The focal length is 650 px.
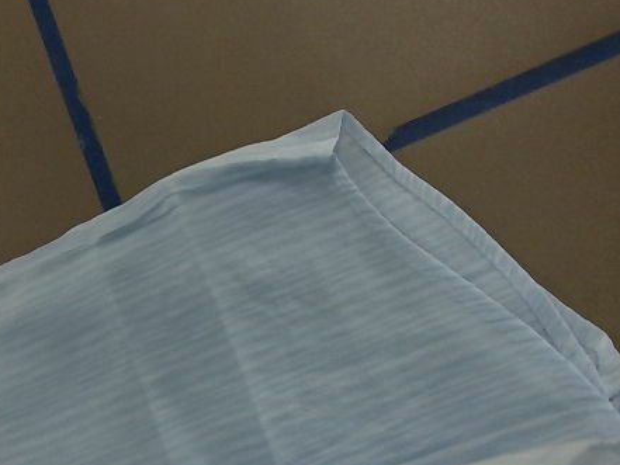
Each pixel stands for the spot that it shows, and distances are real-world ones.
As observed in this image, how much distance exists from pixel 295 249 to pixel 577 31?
15.5cm

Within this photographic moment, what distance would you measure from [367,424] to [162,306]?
10.4 cm

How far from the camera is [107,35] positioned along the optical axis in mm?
321

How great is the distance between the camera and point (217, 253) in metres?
0.292

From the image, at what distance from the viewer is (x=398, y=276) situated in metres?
0.283

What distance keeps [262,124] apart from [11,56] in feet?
0.453

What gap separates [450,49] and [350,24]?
48mm

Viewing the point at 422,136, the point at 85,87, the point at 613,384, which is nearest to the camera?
the point at 613,384

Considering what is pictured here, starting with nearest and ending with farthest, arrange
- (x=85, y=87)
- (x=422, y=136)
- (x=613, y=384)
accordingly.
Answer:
(x=613, y=384) → (x=422, y=136) → (x=85, y=87)

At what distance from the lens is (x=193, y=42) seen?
1.031 ft

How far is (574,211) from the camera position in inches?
10.89

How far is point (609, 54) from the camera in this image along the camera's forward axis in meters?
0.284

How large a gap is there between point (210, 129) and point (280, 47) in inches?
2.04

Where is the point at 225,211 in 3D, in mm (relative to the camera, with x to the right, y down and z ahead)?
(-39, -10, 295)

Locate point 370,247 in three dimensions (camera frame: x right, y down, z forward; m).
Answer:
(0.026, 0.007, 0.287)

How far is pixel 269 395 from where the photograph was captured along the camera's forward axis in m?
0.282

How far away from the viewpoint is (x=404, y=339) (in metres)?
0.278

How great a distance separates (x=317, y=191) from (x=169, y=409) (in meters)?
0.117

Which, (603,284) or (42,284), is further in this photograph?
(42,284)

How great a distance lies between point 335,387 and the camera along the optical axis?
0.279 m

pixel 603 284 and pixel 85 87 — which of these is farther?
pixel 85 87

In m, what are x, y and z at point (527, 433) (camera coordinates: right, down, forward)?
(0.088, 0.081, 0.266)

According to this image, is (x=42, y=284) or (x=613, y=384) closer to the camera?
(x=613, y=384)
